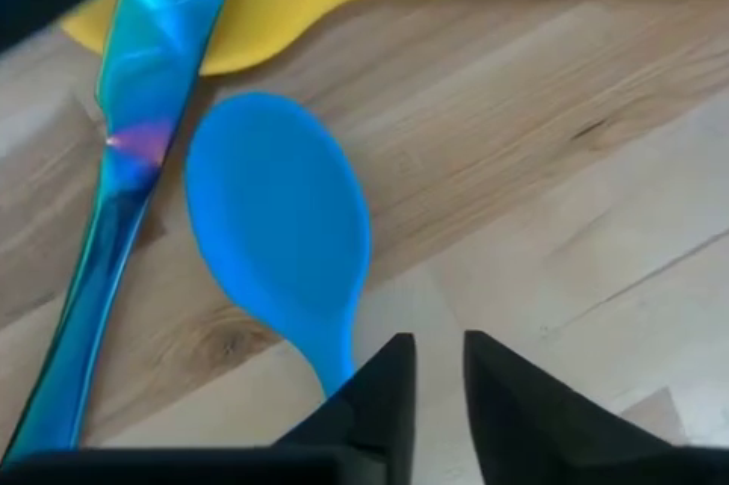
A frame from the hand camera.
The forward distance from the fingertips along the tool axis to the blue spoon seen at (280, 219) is 24 mm.
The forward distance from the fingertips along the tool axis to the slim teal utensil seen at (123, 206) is 23 mm.
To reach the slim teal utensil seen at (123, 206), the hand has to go left.
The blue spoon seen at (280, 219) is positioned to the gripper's left.
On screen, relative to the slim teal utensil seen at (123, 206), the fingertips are lower.
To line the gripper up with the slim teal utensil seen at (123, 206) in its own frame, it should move 78 mm to the left and 29 mm up.
